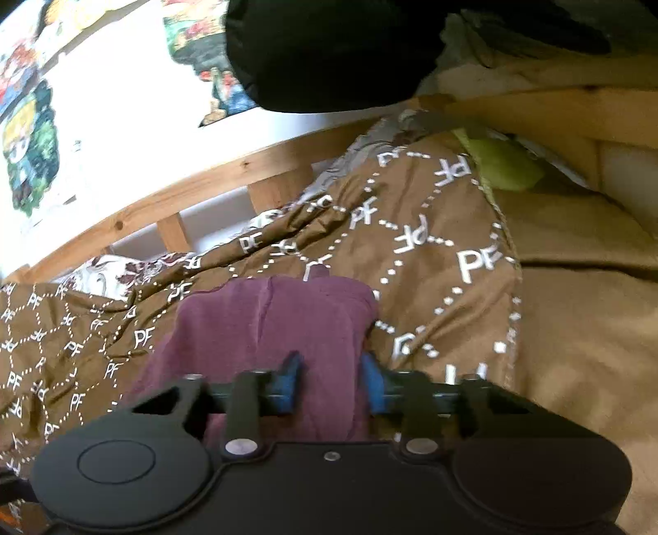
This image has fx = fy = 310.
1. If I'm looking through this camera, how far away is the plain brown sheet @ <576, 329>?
Around 11.5 cm.
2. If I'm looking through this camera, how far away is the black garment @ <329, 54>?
Around 22.6 cm.
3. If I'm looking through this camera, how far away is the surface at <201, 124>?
Around 50.4 cm.
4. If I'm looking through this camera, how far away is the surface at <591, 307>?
Around 12.2 cm.
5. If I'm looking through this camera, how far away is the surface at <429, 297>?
Around 19.3 cm.
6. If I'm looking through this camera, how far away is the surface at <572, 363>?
Around 10.2 cm.
